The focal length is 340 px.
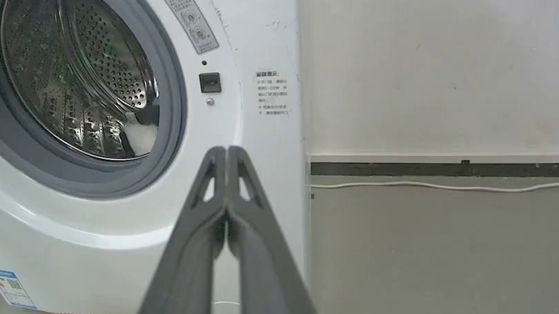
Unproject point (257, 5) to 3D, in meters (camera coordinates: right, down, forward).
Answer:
(-0.019, -0.136, 0.293)

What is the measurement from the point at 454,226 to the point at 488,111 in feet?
0.951

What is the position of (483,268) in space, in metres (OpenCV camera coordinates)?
(0.391, 0.215, 0.732)

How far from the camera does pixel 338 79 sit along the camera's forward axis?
0.873 m

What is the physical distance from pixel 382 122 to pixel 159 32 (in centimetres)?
70.7

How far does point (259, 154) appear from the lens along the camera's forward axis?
37.0cm

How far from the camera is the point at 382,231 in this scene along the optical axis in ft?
2.708

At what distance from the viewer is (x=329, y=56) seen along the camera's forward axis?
848mm

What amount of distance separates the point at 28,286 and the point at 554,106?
1194 millimetres

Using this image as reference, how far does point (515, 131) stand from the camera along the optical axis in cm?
90.1

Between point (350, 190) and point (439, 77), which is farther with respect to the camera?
point (350, 190)

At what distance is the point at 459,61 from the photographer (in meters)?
0.828

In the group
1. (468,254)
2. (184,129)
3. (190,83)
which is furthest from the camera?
(468,254)

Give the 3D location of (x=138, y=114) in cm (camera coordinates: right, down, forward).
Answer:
(-26.6, -8.0, 59.9)

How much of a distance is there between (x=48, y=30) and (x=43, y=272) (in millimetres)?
416

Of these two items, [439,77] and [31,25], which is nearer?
[31,25]

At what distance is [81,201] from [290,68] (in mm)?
373

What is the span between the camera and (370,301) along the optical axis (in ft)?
2.221

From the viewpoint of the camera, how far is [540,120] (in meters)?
0.883

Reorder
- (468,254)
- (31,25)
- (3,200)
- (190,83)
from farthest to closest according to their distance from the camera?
(468,254) > (3,200) > (31,25) > (190,83)

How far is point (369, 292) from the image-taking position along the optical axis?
695 millimetres

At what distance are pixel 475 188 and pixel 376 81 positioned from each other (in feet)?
1.200

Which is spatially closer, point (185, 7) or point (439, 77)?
point (185, 7)
